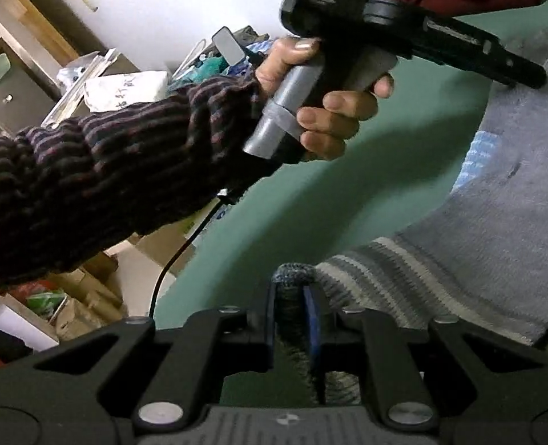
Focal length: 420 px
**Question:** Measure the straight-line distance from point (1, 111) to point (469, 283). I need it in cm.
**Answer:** 378.3 cm

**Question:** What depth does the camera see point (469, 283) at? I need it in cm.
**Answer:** 23.2 cm

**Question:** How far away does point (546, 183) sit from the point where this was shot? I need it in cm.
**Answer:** 22.8 cm

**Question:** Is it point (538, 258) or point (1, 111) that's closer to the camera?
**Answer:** Point (538, 258)

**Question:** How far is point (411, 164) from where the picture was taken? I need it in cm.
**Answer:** 35.8 cm

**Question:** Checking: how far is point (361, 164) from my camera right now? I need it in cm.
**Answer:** 40.7 cm

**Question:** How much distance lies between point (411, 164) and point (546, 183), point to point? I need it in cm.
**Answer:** 14.3 cm

